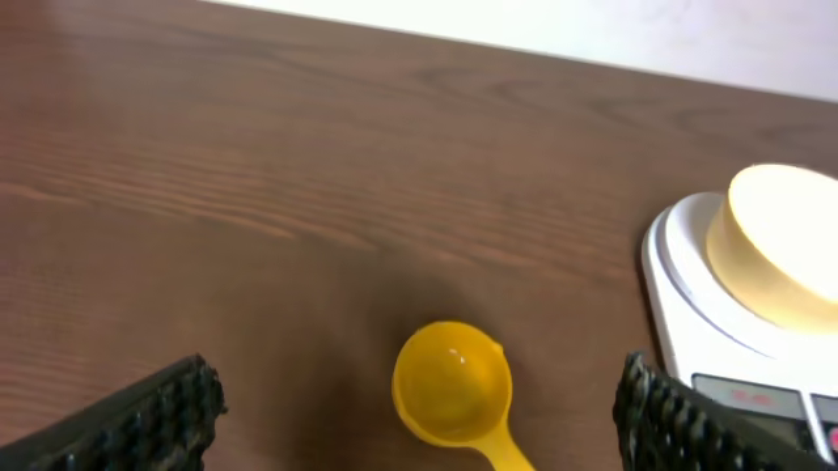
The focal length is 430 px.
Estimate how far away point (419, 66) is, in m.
0.481
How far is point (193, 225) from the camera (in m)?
0.307
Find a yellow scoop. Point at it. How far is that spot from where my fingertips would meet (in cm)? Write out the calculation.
Where the fingertips would meet: at (418, 386), depth ≈ 9.5 cm
Yellow scoop: at (452, 383), depth ≈ 24.7 cm
Forward = object depth − fingertip depth = 24.7 − 9.5 = 15.2 cm
Right of the fingertips ≈ 1.8 cm
Down from the fingertips ≈ 5.2 cm
Distance = √(forward² + right² + down²) = √(15.2² + 1.8² + 5.2²) = 16.2 cm
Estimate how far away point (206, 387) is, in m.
0.094
